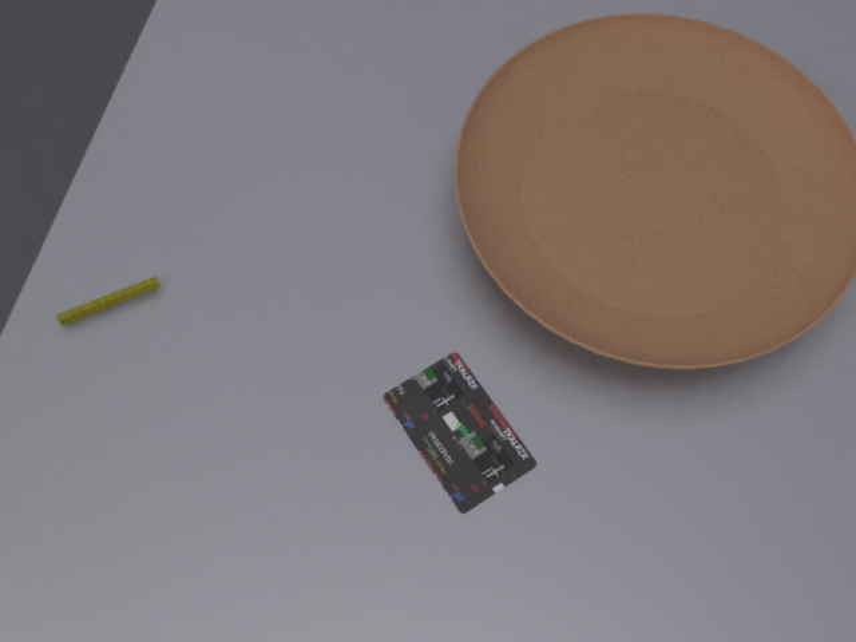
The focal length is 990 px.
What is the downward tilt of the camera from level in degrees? 66
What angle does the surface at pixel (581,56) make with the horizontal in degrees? 26
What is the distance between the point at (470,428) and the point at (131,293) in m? 0.224
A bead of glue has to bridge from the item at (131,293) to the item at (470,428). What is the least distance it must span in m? 0.156
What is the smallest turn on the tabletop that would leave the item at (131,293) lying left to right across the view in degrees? 25
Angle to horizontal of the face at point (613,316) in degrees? 17
